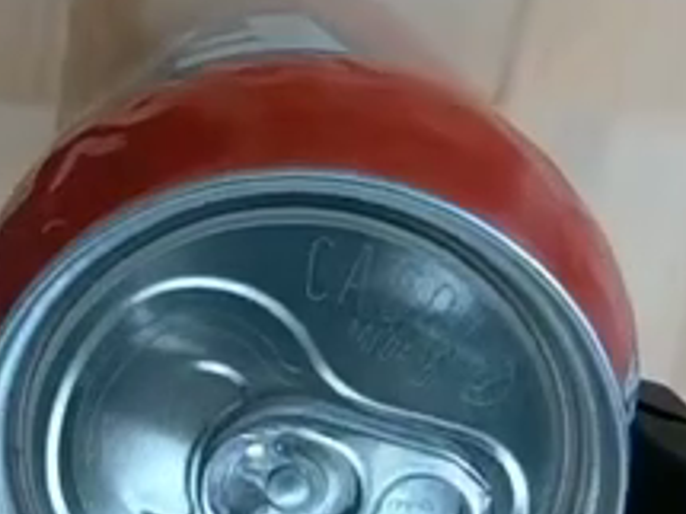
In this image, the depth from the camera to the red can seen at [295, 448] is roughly 8.9 cm.
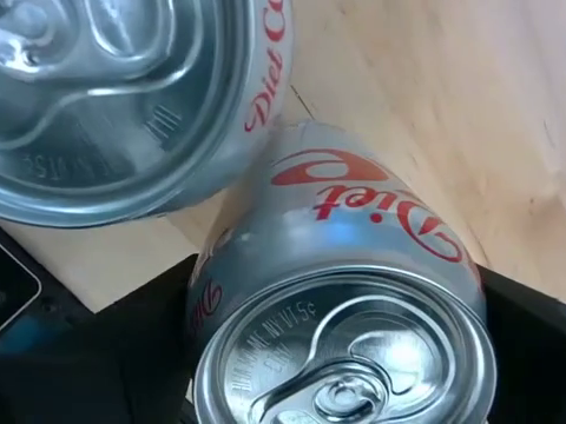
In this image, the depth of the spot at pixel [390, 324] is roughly 6.6 cm.
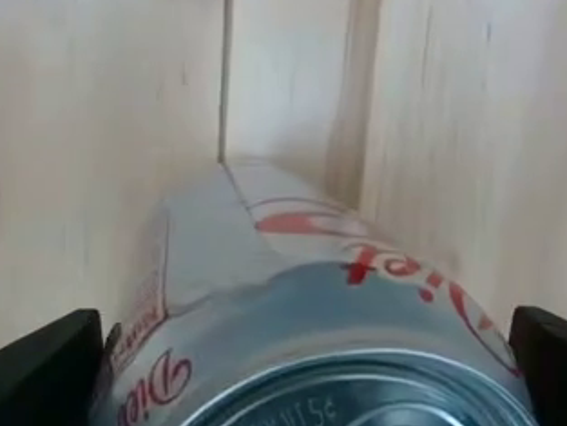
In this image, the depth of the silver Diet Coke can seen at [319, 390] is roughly 7.5 cm.
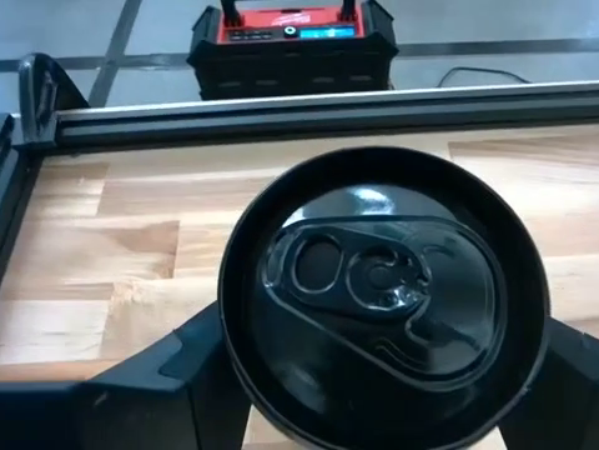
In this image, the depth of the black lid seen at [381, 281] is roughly 7.1 cm.
